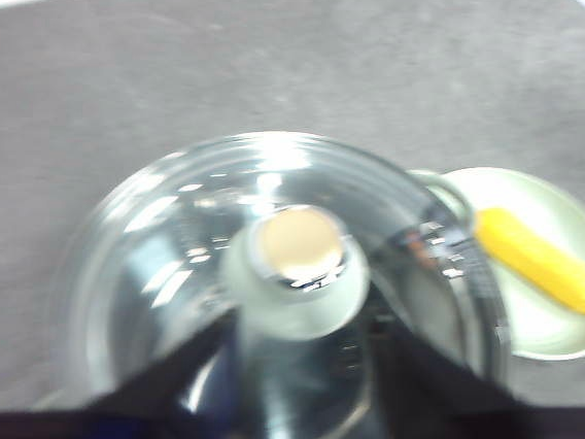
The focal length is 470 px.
closer: the spot at 452,116 or the spot at 568,288 - The spot at 568,288.
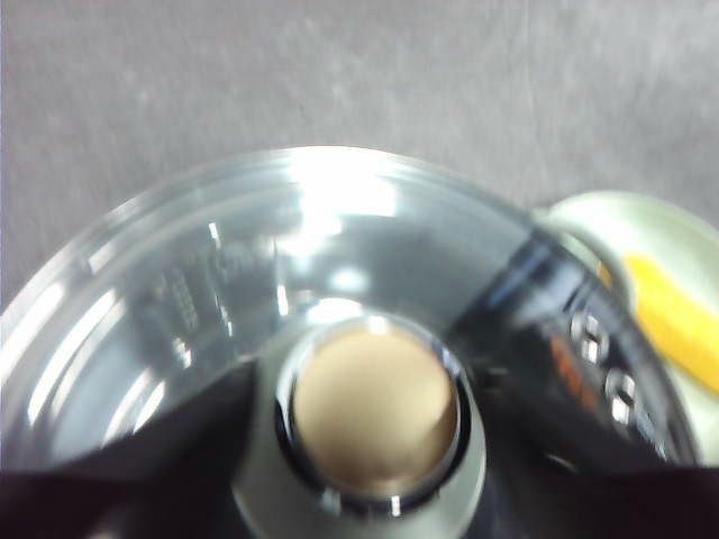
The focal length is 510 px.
closer: the spot at 182,122 or the spot at 455,259 - The spot at 455,259.
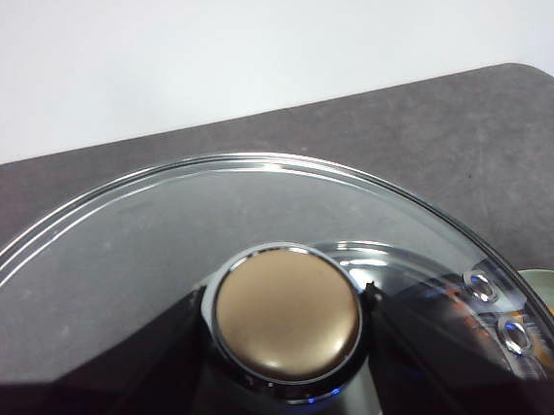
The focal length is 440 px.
closer: the spot at 498,302 or the spot at 412,122 - The spot at 498,302.
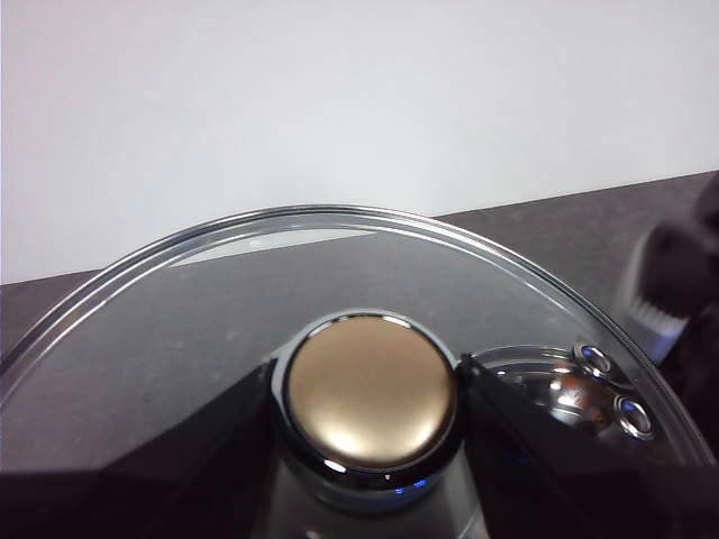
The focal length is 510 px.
closer: the spot at 463,432 or the spot at 116,272 - The spot at 463,432.
